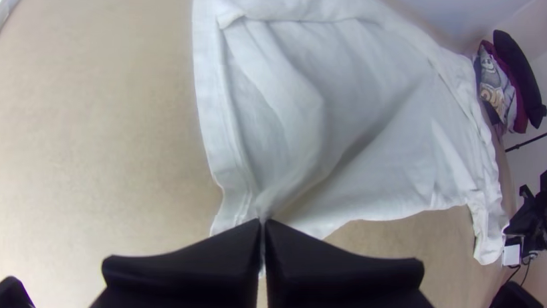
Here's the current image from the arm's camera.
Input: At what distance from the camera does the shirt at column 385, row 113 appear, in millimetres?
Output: Looking through the camera, the shirt at column 385, row 113 is about 224 millimetres away.
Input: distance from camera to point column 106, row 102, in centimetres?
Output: Relative to the camera, point column 106, row 102 sits at a depth of 12.4 centimetres.
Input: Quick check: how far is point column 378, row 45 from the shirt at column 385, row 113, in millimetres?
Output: Point column 378, row 45 and the shirt at column 385, row 113 sit about 102 millimetres from each other.
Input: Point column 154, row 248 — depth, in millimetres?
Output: Along the camera's viewing axis, point column 154, row 248 is 112 millimetres out.
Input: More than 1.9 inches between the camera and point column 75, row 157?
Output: yes
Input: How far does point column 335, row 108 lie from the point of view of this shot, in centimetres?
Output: The estimated depth of point column 335, row 108 from the camera is 19.2 centimetres.
